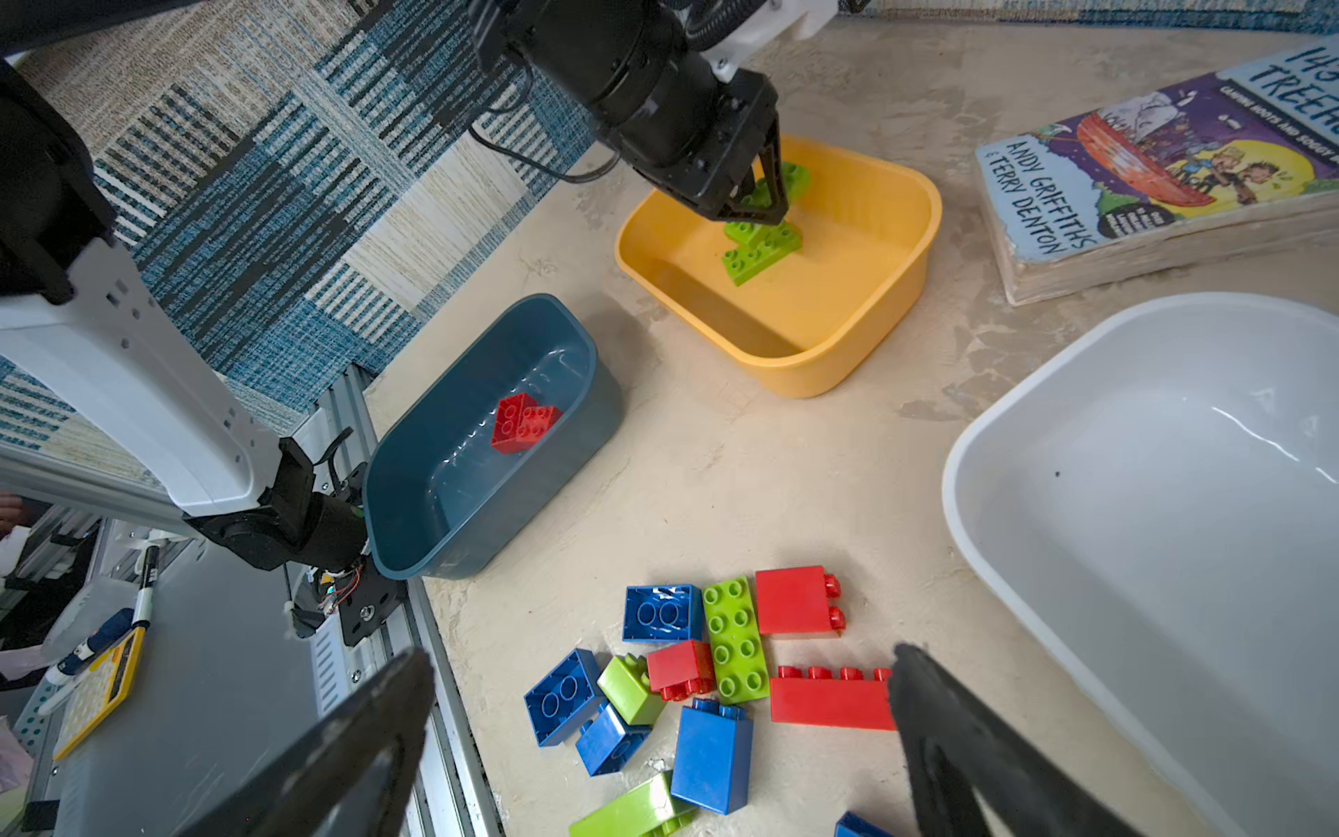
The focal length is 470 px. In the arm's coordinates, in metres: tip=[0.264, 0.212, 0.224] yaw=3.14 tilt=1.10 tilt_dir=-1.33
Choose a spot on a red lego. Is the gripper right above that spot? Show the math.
Red lego: at (797, 591)
Where the gripper would land: (826, 725)
Gap right in the image ≈ -0.004 m
Gap up in the image ≈ 0.060 m
Image right, in the arm's axes = (cos(yaw), sin(yaw)) = (cos(3.14), sin(3.14)) = (-1.000, 0.002)
Image up, in the arm's axes = (-sin(yaw), cos(yaw)) = (-0.002, -1.000)
Move = gap right × image right + gap up × image up = -0.004 × (-1.000, 0.002) + 0.060 × (-0.002, -1.000) = (0.004, -0.060) m
New position = tip + move = (0.264, 0.212) + (0.004, -0.060) = (0.268, 0.152) m
Distance to move = √(0.004² + (-0.060)²) = 0.060 m
Lined up (within 0.02 m)? 0.060 ≥ 0.02, so no
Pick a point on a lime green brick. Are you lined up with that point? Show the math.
Lime green brick: at (727, 600)
Where the gripper would land: (826, 725)
Gap right in the image ≈ -0.052 m
Gap up in the image ≈ 0.065 m
Image right, in the arm's axes = (cos(yaw), sin(yaw)) = (cos(3.14), sin(3.14)) = (-1.000, 0.002)
Image up, in the arm's axes = (-sin(yaw), cos(yaw)) = (-0.002, -1.000)
Move = gap right × image right + gap up × image up = -0.052 × (-1.000, 0.002) + 0.065 × (-0.002, -1.000) = (0.052, -0.065) m
New position = tip + move = (0.264, 0.212) + (0.052, -0.065) = (0.316, 0.147) m
Distance to move = √(0.052² + (-0.065)²) = 0.083 m
Lined up (within 0.02 m)? 0.083 ≥ 0.02, so no
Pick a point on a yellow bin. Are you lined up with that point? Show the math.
Yellow bin: at (811, 315)
Where the gripper would land: (826, 725)
Gap right in the image ≈ 0.035 m (measured in the arm's xy plane; from this camera angle, the point appears left of the landing spot)
Gap up in the image ≈ 0.263 m
Image right, in the arm's axes = (cos(yaw), sin(yaw)) = (cos(3.14), sin(3.14)) = (-1.000, 0.002)
Image up, in the arm's axes = (-sin(yaw), cos(yaw)) = (-0.002, -1.000)
Move = gap right × image right + gap up × image up = 0.035 × (-1.000, 0.002) + 0.263 × (-0.002, -1.000) = (-0.036, -0.263) m
New position = tip + move = (0.264, 0.212) + (-0.036, -0.263) = (0.228, -0.051) m
Distance to move = √((-0.036)² + (-0.263)²) = 0.265 m
Lined up (within 0.02 m)? 0.265 ≥ 0.02, so no
